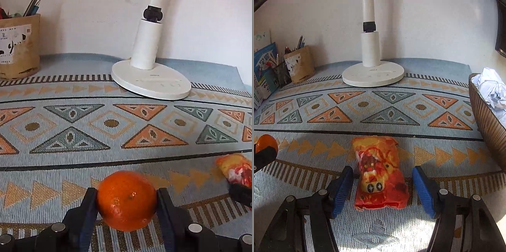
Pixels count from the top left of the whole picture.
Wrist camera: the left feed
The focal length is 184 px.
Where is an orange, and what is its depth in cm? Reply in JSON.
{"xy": [127, 201], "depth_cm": 9.8}
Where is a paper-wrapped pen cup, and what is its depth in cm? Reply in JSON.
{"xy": [17, 47], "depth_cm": 24.7}
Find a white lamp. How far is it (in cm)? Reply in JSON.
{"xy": [150, 77], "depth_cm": 32.0}
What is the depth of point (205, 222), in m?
0.149
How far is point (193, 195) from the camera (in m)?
0.171
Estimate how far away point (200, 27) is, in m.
0.368
